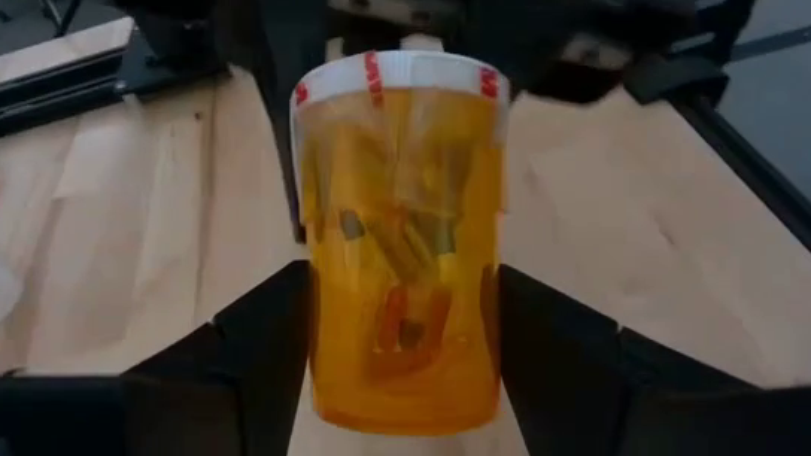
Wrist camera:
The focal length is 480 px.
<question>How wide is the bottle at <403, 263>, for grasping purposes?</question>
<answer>About 0.039m across.</answer>
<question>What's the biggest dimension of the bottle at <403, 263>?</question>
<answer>About 0.072m.</answer>
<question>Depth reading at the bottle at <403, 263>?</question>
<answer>Depth: 0.090m.</answer>
